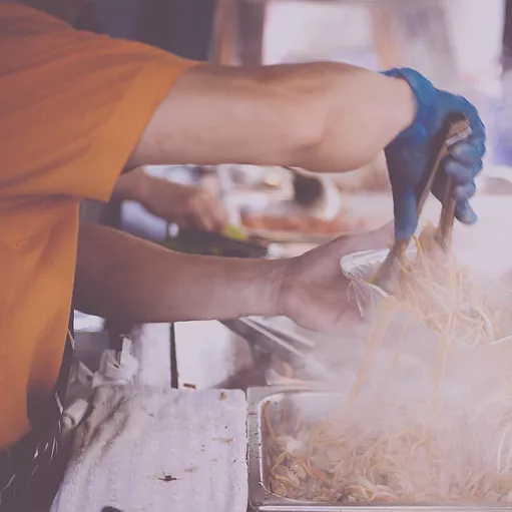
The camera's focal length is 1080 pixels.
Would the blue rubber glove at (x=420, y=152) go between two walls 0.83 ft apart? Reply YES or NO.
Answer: YES
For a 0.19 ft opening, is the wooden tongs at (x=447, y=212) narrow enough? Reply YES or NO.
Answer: YES
